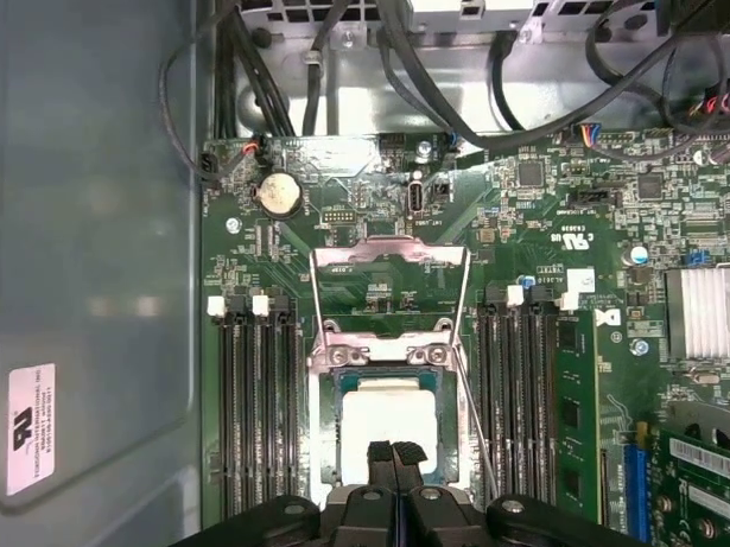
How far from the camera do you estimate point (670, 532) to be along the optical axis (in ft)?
0.63

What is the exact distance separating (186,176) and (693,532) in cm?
26.1

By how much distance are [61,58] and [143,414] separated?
121mm

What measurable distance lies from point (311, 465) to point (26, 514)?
0.12 meters

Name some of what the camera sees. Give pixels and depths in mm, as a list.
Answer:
- motherboard [634,319]: 225 mm
- cpu cover [389,249]: 225 mm

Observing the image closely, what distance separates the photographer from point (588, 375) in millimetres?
194

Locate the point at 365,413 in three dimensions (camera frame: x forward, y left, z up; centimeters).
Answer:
(21.6, 0.0, -6.5)

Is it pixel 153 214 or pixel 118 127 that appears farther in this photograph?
pixel 153 214

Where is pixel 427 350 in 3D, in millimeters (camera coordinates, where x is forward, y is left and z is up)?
(220, -29, -36)

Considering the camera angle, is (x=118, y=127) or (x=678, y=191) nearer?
(x=118, y=127)

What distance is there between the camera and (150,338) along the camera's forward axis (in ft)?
0.60

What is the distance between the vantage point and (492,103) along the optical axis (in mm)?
248

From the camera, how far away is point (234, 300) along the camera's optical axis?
0.21 metres

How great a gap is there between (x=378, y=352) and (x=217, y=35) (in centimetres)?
18.9

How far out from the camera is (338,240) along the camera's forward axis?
231mm

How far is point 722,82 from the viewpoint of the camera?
22.1 centimetres

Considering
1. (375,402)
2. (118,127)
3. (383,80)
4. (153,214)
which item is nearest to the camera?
(118,127)

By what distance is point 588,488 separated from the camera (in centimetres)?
19.3
